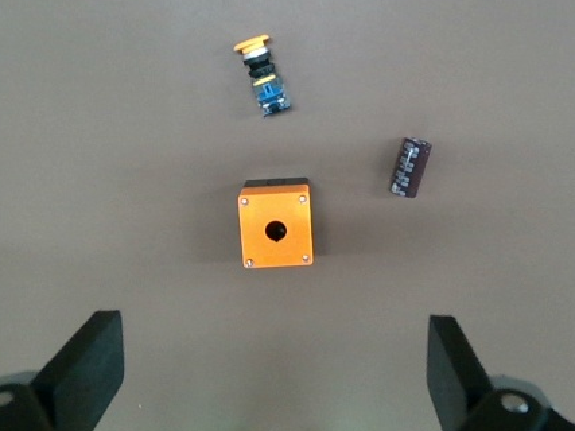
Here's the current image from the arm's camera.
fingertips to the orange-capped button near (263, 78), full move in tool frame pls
3.7 cm left / 7.7 cm up / 37.7 cm forward
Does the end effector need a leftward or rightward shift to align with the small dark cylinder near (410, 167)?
Right
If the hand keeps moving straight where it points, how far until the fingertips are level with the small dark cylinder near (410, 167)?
39.3 cm
